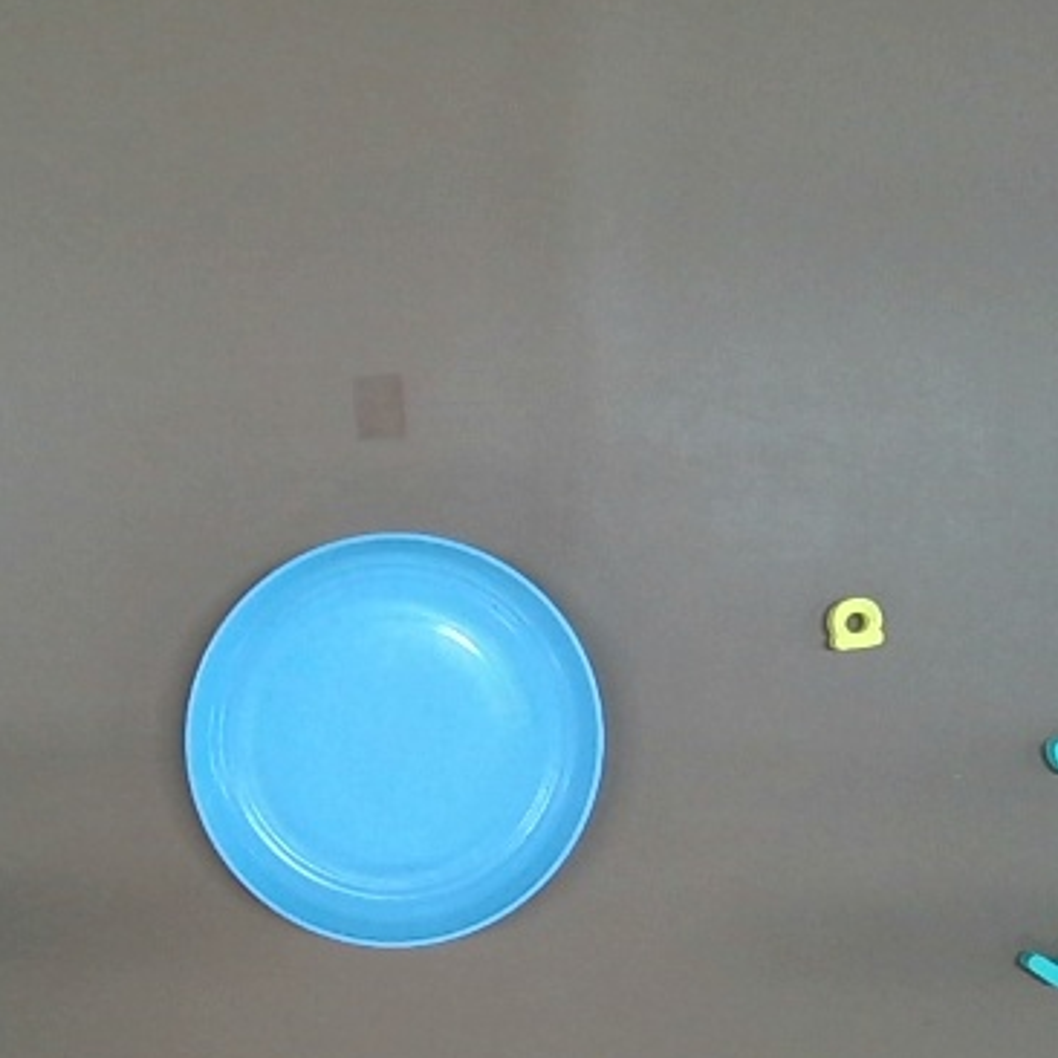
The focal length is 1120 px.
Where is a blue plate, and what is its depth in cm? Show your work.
Location: (397, 738)
Endpoints: (183, 740), (605, 740)
Apparent span = 605 - 183 = 422 px
Actual span ~ 19.9 cm
Distance from the camera = focal length * actual span / apparent span = 1120 * 19.9 / 422 = 52.8 cm
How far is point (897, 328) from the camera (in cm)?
53.7
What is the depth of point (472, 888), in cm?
55.0
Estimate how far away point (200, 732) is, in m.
0.53
